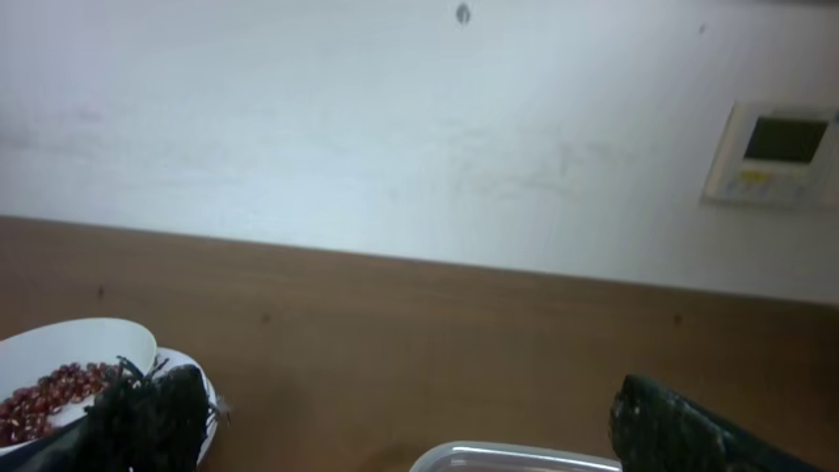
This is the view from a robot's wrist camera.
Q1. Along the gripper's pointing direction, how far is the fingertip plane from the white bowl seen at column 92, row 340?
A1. 19.0 centimetres.

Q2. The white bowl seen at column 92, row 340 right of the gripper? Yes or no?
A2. No.

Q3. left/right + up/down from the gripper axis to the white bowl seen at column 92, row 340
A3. Left by 25.2 centimetres, down by 13.9 centimetres.

